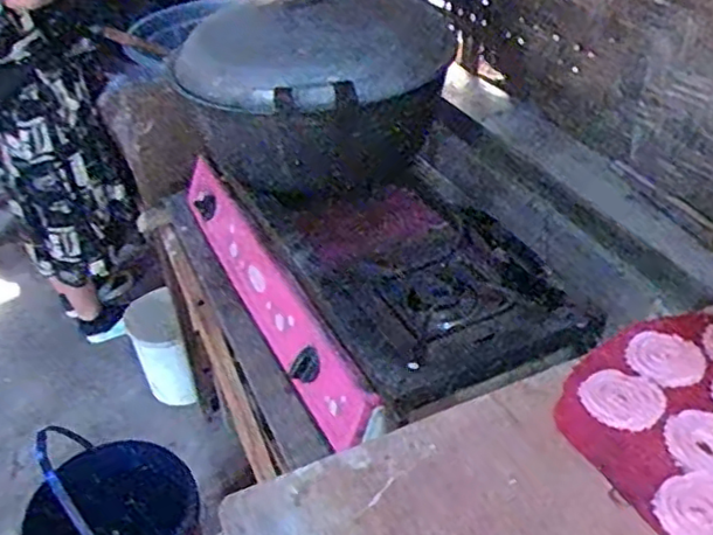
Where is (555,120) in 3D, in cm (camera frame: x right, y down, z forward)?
(36.6, -27.0, 138.7)

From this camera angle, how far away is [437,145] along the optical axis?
1.31 metres

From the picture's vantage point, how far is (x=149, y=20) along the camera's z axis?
1445mm

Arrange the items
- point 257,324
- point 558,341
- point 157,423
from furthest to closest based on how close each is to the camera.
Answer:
point 157,423 → point 257,324 → point 558,341

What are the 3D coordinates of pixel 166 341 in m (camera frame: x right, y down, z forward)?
(-0.471, 0.184, 1.870)

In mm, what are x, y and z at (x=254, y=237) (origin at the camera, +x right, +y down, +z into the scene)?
(-161, -47, 1188)

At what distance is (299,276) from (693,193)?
2.032ft

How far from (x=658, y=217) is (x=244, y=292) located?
2.176ft

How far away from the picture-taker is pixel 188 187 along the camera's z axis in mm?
1379

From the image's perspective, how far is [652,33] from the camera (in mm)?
1158

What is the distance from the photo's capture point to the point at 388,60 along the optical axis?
1080mm

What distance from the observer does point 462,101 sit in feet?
4.82

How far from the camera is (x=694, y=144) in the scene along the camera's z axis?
3.731 feet

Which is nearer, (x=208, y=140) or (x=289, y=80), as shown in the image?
(x=289, y=80)

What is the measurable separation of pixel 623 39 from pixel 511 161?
11.35 inches

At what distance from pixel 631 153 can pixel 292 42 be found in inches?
22.71

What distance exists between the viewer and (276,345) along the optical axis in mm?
1065

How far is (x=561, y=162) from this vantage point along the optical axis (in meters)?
1.35

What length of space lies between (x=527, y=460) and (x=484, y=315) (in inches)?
12.47

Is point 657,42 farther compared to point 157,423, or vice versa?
point 157,423

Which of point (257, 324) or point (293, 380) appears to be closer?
point (293, 380)

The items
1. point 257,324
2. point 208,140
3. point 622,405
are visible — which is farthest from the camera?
point 208,140

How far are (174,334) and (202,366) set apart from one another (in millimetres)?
111
